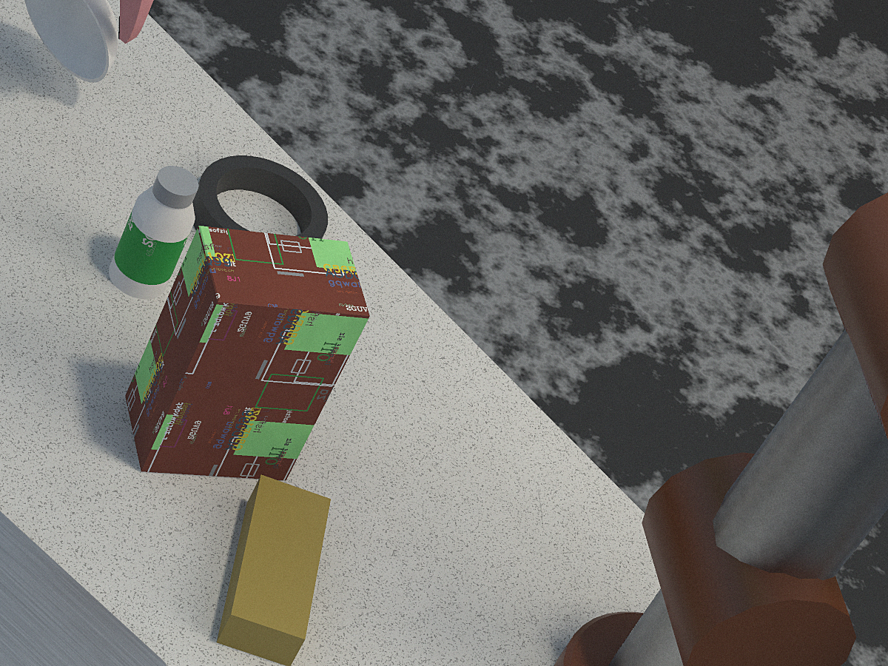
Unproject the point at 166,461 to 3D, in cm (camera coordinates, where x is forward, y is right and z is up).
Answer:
(169.7, -18.7, -8.6)

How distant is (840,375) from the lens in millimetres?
1469

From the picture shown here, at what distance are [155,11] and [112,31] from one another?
140.7cm

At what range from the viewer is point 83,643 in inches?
61.59

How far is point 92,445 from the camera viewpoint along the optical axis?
1700 millimetres

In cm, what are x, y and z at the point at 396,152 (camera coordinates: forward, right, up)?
(324.9, -6.2, 23.3)

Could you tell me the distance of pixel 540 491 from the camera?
1834 millimetres

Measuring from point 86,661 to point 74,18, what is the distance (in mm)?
588

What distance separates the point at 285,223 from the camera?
1935 mm

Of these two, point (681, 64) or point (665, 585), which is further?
point (681, 64)

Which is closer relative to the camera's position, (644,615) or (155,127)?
(644,615)

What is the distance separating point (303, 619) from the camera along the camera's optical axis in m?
1.622

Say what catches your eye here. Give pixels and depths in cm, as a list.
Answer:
- block [274, 571]: 164.1 cm

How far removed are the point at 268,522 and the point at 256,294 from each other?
0.531 ft

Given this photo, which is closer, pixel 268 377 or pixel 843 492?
pixel 843 492

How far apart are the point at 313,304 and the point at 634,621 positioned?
32.2 cm

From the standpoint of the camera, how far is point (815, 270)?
134.48 inches

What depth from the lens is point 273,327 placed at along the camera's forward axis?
162.3cm
